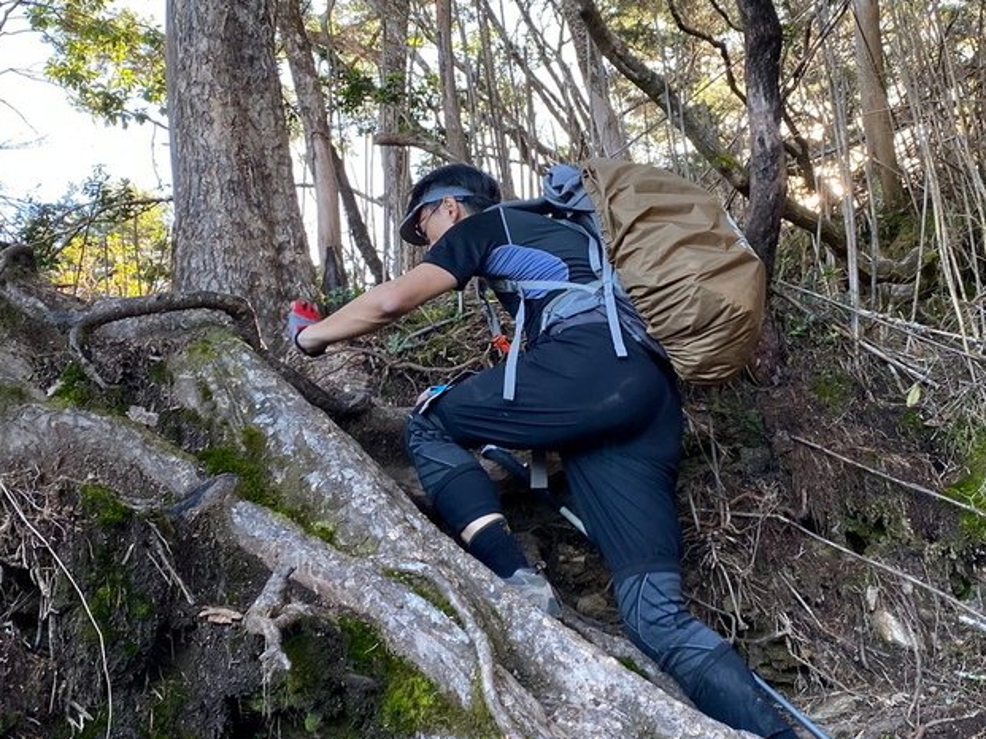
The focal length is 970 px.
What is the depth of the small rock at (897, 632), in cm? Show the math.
Edges: (872, 613), (916, 650)
Real size ≈ 20.1 cm
Size in pixels = √((916 − 872)² + (650 − 613)²) = 57 px
Distance from the camera = focal length × real size / size in pixels = 970 × 20.1 / 57 = 342.1 cm
